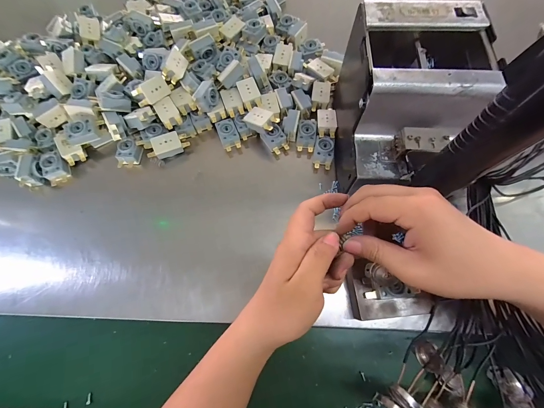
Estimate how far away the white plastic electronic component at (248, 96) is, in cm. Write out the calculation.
Opposite edges: (247, 78), (258, 106)
Actual size: about 4.4 cm
Size in the image = sqrt((258 - 247)^2 + (106 - 78)^2) = 30 px
Focal length: about 250 px
Depth = focal length * actual size / size in the image = 250 * 4.4 / 30 = 36.7 cm
